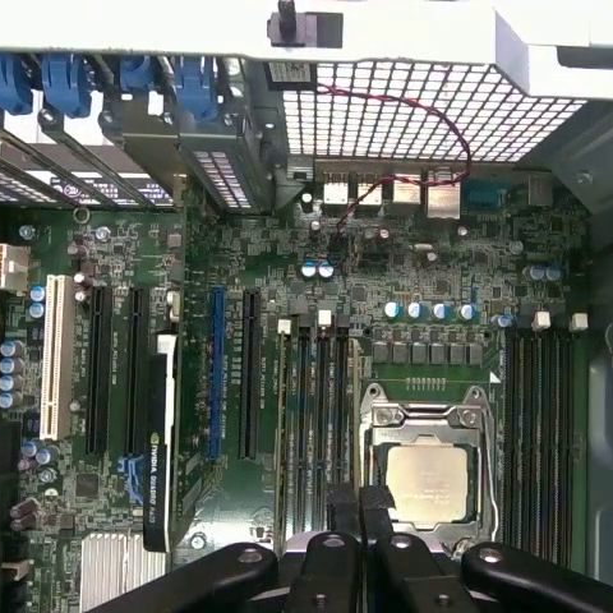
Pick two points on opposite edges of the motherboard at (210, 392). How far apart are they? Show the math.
Real span ~ 31.7 cm
Opposite edges: (4, 409), (585, 363)
Span in pixels = sqrt((585 - 4)**2 + (409 - 363)**2) = 583 px
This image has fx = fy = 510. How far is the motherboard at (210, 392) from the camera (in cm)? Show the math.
Depth = focal length * real span / span in pixels = 510 * 31.7 / 583 = 27.7 cm
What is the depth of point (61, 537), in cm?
26.9
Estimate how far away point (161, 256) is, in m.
0.28
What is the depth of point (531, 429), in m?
0.28
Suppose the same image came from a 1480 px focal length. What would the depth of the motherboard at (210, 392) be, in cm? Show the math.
Depth = focal length * real span / span in pixels = 1480 * 31.7 / 583 = 80.5 cm
